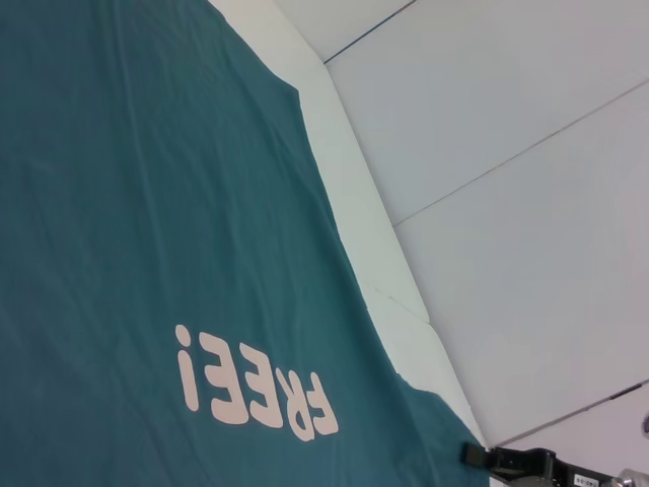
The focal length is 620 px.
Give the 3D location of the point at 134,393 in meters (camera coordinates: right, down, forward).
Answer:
(-0.084, 0.067, 0.285)

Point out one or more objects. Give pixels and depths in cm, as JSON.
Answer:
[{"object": "shirt", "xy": [153, 203], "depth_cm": 38.4}]

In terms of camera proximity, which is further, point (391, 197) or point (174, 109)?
point (391, 197)

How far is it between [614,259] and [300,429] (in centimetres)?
60.4

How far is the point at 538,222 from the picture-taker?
90.6cm

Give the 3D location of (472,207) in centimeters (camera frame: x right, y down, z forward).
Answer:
(24.1, -6.3, 97.0)

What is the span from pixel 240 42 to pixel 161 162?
0.364 meters

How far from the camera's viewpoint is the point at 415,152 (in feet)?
3.449

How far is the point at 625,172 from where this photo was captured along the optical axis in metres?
0.861

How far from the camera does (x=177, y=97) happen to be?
499 millimetres

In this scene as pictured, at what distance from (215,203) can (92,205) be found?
0.142 m

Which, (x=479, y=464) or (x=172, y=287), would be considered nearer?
(x=172, y=287)

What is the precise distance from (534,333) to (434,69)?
19.09 inches

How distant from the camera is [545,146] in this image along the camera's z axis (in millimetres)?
931

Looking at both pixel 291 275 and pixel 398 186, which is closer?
pixel 291 275

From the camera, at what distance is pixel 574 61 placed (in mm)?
940

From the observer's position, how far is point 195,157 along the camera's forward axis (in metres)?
0.472

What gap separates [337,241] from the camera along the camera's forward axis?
0.674 m
